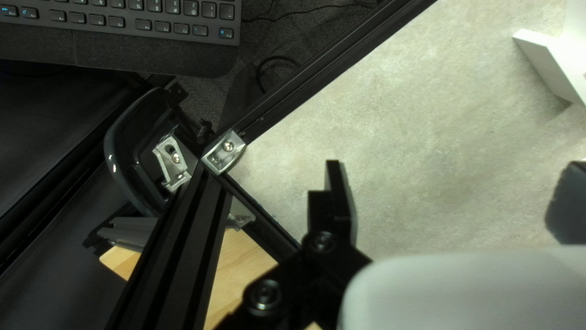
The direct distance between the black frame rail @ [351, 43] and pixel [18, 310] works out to 51.6 centimetres.
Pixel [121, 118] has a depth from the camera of 32.0 centimetres.
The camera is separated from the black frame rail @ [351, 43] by 27.8 centimetres.
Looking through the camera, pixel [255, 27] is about 113.0 centimetres away.
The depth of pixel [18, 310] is 47.7 centimetres.
